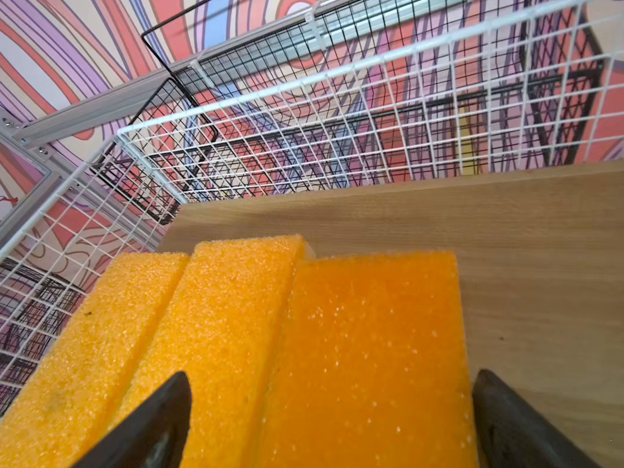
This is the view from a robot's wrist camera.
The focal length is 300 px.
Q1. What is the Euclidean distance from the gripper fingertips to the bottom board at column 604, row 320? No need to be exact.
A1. 4 inches in a straight line.

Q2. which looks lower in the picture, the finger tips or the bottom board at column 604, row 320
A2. In the picture, the finger tips appear lower than the bottom board at column 604, row 320.

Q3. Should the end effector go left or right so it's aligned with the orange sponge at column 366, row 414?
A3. The answer is right.

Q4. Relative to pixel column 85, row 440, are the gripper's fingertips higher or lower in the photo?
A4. In the photo, the gripper's fingertips appear higher than pixel column 85, row 440.

